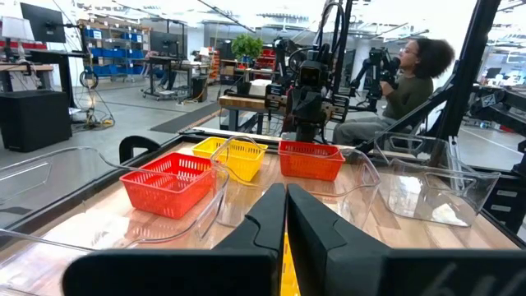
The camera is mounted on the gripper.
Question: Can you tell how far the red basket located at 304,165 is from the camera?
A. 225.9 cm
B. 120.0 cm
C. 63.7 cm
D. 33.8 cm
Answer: C

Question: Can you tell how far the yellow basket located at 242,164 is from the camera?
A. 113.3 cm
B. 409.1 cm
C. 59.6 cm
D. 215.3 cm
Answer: C

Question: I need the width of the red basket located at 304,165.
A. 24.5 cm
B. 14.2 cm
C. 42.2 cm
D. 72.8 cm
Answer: B

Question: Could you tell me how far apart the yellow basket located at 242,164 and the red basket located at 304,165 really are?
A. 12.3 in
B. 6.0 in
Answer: B

